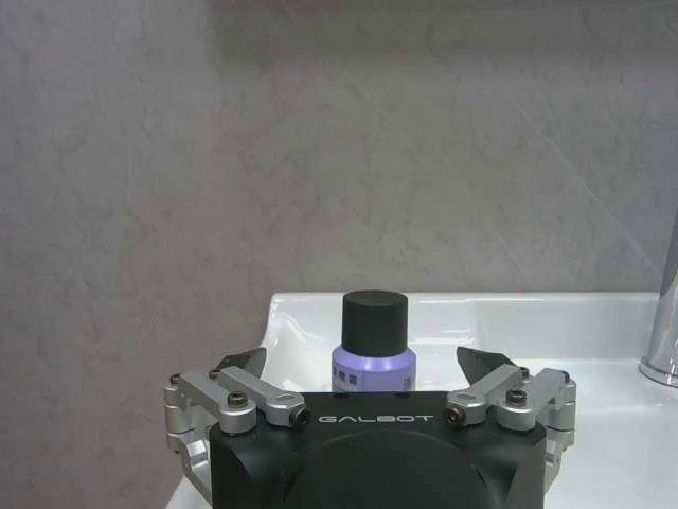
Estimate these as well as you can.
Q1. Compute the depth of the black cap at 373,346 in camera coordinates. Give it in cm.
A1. 20.5 cm

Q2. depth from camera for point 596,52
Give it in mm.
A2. 421 mm

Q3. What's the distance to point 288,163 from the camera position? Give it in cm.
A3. 44.1 cm

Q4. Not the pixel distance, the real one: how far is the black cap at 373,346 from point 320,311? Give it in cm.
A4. 23.9 cm

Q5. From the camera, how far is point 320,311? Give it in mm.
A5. 441 mm

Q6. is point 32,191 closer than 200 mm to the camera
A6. no

